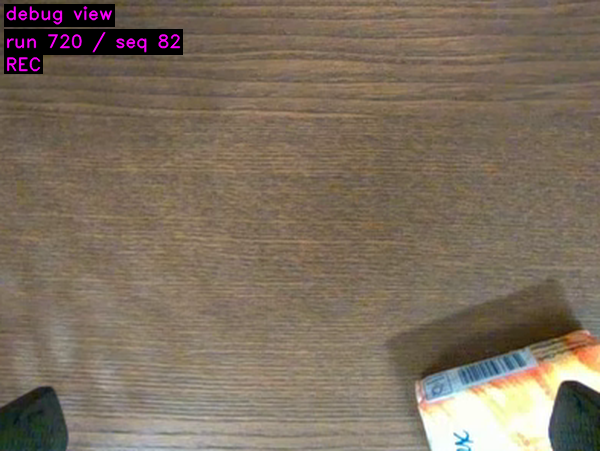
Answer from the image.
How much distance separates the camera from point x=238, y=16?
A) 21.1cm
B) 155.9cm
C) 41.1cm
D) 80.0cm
A
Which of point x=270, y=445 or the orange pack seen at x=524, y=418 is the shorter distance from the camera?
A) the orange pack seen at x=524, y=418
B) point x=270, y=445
A
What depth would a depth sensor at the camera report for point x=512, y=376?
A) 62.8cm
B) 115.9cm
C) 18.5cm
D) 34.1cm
C
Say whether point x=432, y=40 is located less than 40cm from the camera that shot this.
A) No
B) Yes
B
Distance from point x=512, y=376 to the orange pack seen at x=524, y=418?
1.6cm
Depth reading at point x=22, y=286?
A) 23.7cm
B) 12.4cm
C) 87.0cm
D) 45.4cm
A
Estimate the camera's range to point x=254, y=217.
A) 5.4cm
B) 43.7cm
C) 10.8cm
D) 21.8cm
D
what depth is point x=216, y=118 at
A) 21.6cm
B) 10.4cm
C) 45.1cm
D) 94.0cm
A
